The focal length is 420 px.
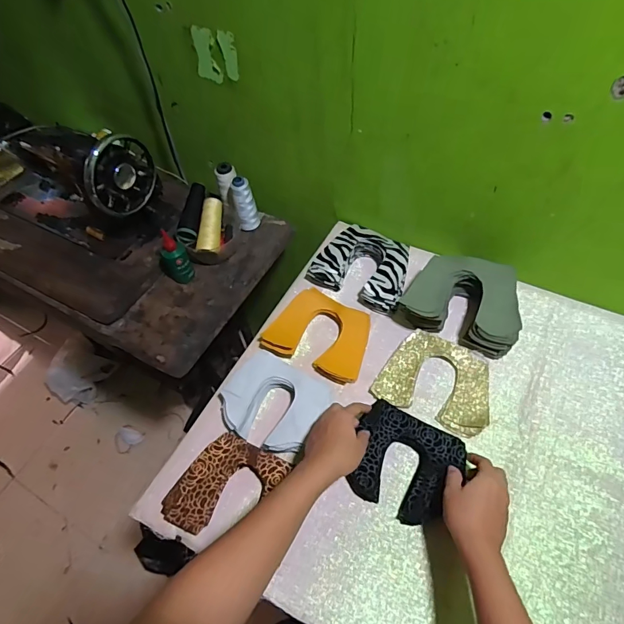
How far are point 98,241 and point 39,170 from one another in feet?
0.773

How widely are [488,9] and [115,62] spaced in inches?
29.40

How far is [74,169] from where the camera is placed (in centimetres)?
72.6

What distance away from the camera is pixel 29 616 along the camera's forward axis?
1.163 m

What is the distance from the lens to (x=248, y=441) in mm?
608

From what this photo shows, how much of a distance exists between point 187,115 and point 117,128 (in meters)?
0.258

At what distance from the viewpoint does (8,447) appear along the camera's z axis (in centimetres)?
147.2

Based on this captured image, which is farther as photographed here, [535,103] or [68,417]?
[68,417]

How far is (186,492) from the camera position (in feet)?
1.812

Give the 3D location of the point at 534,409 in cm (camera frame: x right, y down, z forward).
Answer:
(32.3, 14.1, 60.4)

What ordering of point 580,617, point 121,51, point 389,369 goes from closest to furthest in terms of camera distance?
point 580,617 < point 389,369 < point 121,51

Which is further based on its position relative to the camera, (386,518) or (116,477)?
(116,477)

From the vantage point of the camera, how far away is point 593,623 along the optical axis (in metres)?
0.468

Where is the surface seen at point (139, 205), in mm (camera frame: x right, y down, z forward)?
(-328, -203, 789)

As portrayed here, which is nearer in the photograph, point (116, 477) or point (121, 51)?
point (121, 51)

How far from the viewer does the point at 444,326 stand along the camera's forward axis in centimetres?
68.9

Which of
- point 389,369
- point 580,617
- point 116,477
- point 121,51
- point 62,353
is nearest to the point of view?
point 580,617

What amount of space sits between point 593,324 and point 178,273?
0.717 m

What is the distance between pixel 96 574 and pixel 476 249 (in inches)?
52.97

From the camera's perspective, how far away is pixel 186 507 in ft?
1.780

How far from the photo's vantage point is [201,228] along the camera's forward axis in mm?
798

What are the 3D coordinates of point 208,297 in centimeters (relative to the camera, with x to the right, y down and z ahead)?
(-19.3, -2.6, 77.7)

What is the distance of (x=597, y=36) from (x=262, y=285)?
85.6 cm
